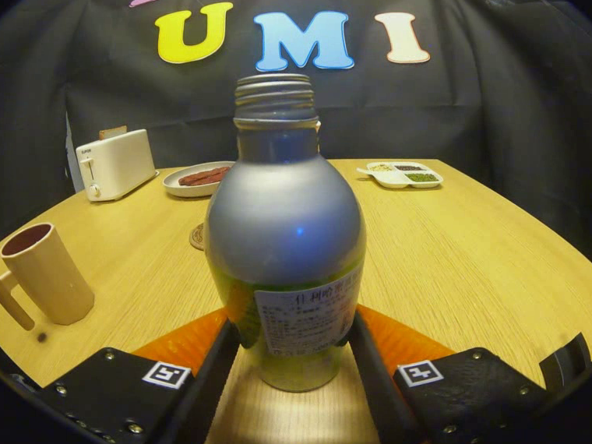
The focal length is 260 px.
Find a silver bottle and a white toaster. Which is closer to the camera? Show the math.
Silver bottle: pixel (285, 232), depth ≈ 7.6 cm
White toaster: pixel (115, 158), depth ≈ 50.5 cm
Depths: 7.6 < 50.5
Closer to the camera: silver bottle
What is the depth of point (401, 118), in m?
0.70
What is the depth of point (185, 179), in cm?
59.2
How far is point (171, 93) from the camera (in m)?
0.77
